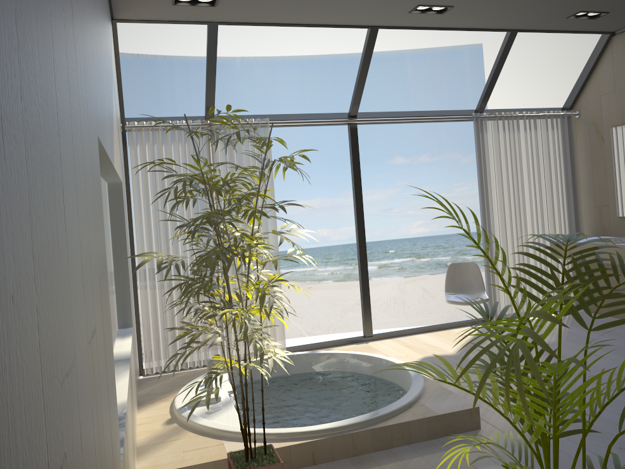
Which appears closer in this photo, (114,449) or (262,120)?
(114,449)

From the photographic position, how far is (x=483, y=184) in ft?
18.1

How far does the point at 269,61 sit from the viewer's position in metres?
15.3

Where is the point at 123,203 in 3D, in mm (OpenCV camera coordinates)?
(-1263, -211, 3746)

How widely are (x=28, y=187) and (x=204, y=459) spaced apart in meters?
2.50

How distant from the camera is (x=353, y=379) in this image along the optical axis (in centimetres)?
417

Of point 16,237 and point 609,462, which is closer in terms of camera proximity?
point 16,237

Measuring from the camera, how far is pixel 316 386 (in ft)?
13.4

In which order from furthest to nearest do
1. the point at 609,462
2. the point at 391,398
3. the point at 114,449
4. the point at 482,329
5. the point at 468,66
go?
the point at 468,66 → the point at 482,329 → the point at 391,398 → the point at 609,462 → the point at 114,449

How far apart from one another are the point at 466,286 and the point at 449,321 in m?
11.2

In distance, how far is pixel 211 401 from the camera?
3.56m

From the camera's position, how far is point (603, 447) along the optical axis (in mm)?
2845

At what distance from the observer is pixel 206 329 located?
2256 mm

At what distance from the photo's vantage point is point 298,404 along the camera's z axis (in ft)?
12.3

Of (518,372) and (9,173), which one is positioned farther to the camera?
(518,372)

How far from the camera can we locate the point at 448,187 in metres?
15.8

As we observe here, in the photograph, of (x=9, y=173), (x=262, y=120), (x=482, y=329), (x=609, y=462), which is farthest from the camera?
(x=482, y=329)

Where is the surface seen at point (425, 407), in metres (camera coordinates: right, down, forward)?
(0.64, 0.97, 3.21)

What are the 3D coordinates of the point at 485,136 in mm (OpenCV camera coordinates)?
(1717, -973, 5525)

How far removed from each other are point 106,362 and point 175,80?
14.3m

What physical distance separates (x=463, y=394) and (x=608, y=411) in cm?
85

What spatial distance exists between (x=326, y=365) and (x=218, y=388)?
2.28 meters

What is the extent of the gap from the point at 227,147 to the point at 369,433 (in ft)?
9.08
